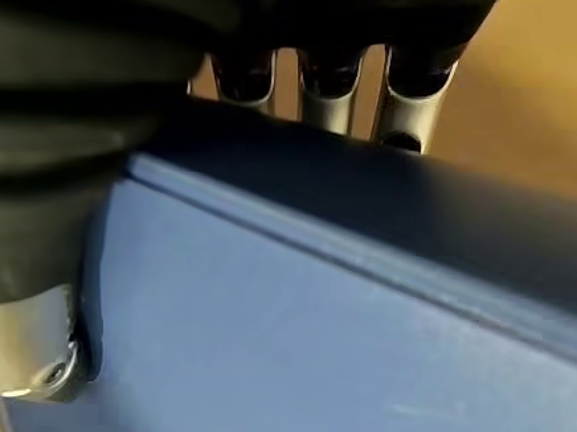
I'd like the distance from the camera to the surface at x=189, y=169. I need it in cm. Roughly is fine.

6 cm

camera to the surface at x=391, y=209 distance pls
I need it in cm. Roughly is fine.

6 cm

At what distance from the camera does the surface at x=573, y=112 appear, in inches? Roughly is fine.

10 in

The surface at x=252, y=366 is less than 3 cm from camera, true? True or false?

false

